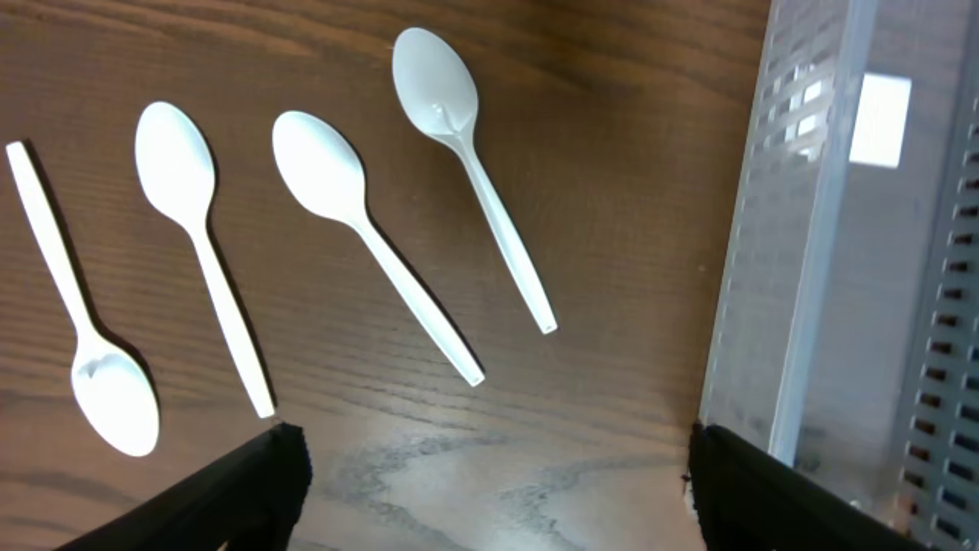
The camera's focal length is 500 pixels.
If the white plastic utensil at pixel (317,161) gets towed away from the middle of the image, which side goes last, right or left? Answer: right
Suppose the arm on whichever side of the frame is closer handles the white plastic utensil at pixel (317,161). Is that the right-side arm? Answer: no
